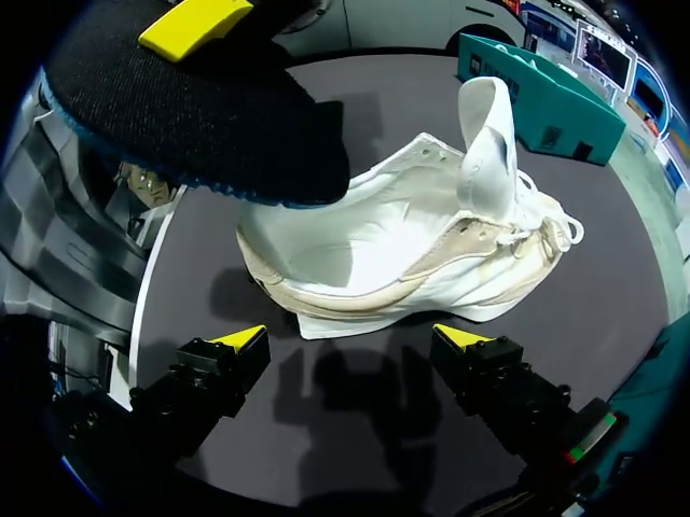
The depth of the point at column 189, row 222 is 29.1 cm.
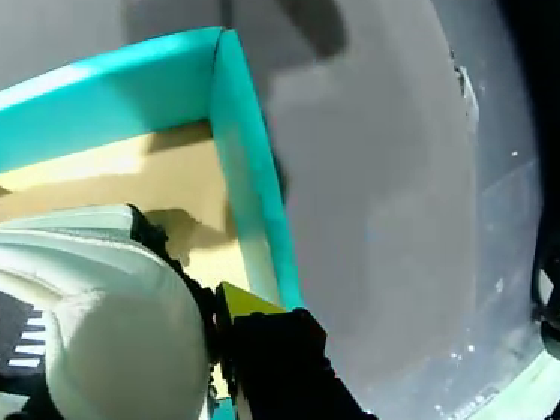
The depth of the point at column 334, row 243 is 28.7 cm.
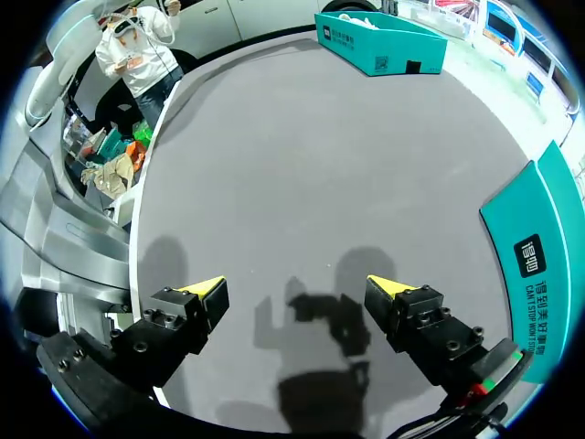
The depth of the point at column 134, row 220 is 33.1 cm.
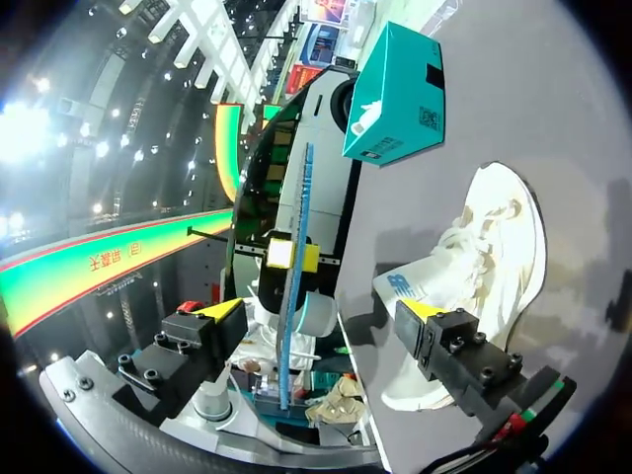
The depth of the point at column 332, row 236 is 273.4 cm.
